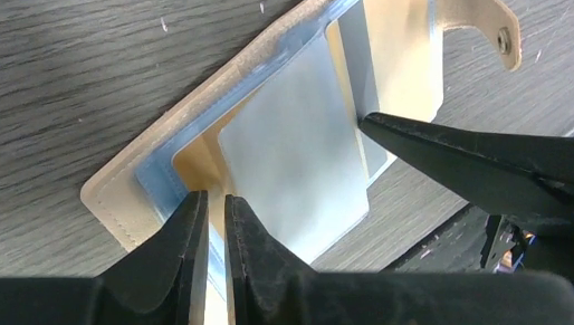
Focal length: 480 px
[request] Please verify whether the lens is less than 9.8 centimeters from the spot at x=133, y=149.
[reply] No.
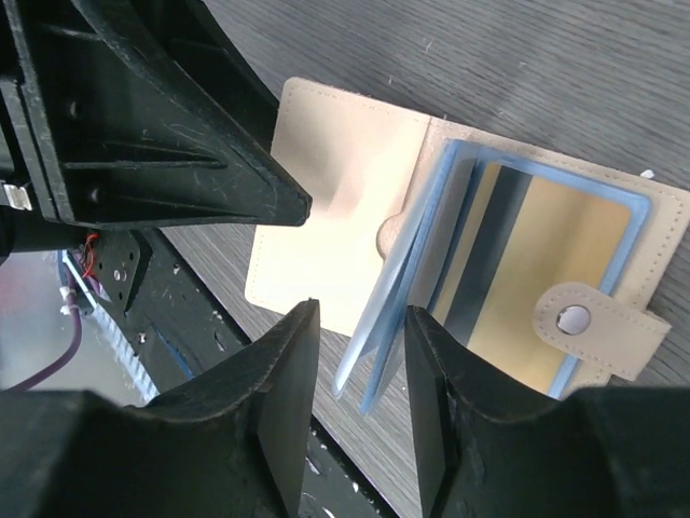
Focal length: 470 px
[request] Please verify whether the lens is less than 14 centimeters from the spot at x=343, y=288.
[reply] No.
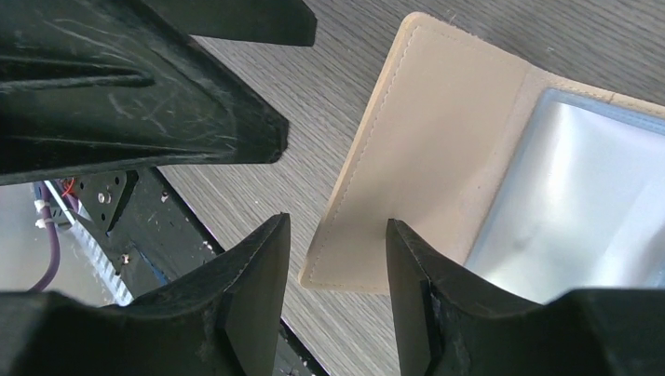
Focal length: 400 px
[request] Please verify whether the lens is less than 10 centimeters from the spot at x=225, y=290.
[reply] Yes.
